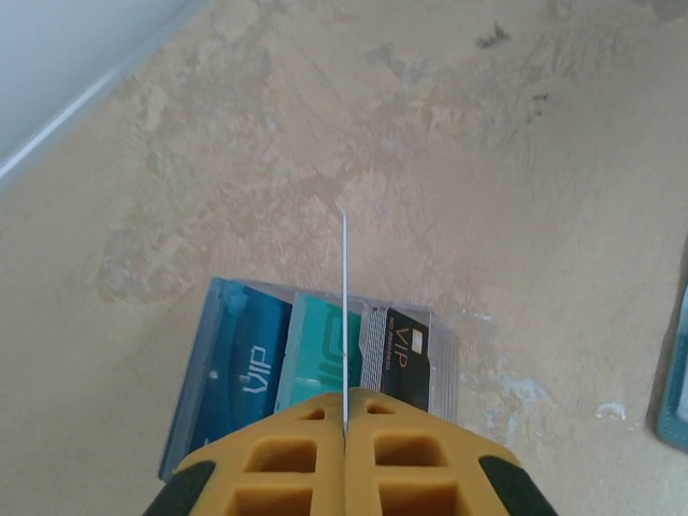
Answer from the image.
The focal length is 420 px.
What is the distance between the camera and the spot at <448, 392> in inches?
9.1
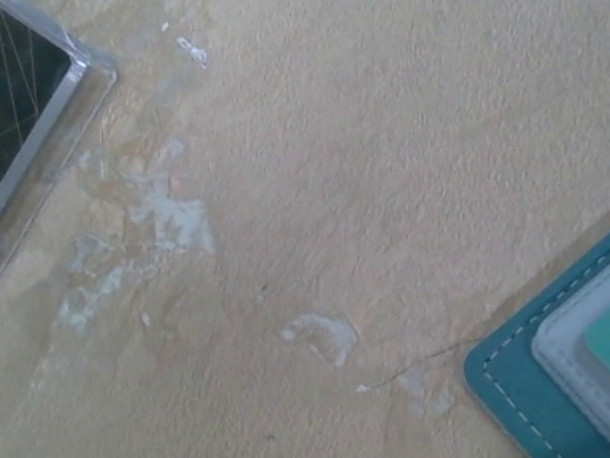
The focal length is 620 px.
What is the distance between the camera and the spot at <442, 3> in inches?
5.3
